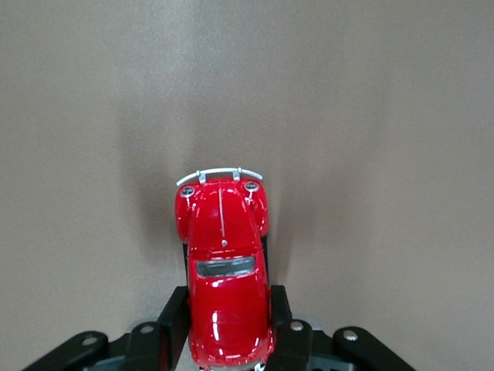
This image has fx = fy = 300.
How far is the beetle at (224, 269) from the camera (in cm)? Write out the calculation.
Actual size ≈ 3.8 cm
Endpoints: (186, 271), (266, 268)
Size in the image = √((266 − 186)² + (271 − 268)²) = 80 px
Distance = focal length × actual size ÷ size in the image = 300 × 3.8 ÷ 80 = 14.2 cm
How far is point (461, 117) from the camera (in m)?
0.170
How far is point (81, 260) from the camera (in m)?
0.163
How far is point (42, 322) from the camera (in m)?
0.166
